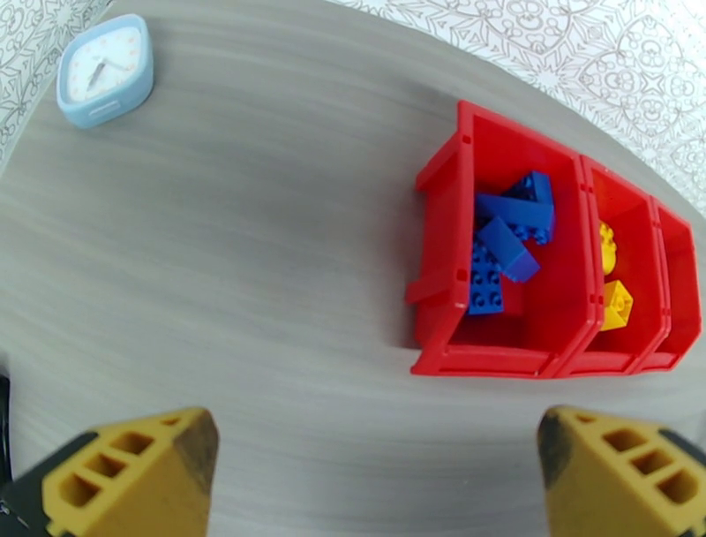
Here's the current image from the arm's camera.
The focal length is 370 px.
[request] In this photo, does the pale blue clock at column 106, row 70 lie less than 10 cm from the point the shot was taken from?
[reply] No.
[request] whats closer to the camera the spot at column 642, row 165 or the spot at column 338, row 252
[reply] The spot at column 338, row 252.
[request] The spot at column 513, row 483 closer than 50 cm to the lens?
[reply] Yes.
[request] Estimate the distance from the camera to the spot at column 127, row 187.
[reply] Approximately 22.7 cm.
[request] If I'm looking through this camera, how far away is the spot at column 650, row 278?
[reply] Approximately 27.4 cm.
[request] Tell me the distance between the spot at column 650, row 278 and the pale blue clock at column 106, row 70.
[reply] Approximately 52.0 cm.
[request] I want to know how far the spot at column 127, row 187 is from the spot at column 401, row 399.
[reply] Approximately 25.5 cm.
